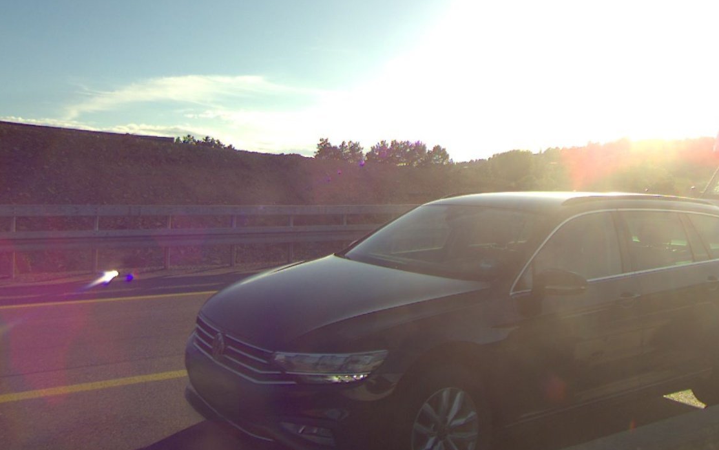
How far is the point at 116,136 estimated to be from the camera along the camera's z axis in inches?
780

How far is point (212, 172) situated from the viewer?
20.2 m

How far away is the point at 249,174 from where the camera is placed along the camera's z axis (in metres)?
21.0

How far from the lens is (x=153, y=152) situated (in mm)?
19535

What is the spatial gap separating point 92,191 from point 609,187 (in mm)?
26732

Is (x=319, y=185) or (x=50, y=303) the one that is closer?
(x=50, y=303)

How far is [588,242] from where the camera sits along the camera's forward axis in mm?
6317

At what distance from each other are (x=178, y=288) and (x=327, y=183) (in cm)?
1363

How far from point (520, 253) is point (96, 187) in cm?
1436

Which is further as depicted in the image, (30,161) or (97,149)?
(97,149)

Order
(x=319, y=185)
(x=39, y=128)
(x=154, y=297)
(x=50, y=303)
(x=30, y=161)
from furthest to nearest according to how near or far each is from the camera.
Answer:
(x=319, y=185) → (x=39, y=128) → (x=30, y=161) → (x=154, y=297) → (x=50, y=303)

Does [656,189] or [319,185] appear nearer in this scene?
[319,185]

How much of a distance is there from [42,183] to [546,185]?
869 inches

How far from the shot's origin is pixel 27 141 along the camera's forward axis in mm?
17421

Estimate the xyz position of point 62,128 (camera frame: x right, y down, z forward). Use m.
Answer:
(-9.25, -2.88, 18.80)

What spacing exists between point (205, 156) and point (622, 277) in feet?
59.3

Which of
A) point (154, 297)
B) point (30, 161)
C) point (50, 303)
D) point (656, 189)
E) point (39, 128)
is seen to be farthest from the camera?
point (656, 189)

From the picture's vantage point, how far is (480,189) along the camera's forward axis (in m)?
26.6

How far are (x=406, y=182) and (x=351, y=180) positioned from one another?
8.00 ft

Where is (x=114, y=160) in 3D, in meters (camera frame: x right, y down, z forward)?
(-7.42, -1.86, 18.47)

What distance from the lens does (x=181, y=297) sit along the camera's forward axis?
27.0ft

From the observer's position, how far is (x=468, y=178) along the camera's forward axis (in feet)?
90.8

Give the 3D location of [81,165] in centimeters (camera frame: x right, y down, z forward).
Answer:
(-808, -164, 1767)
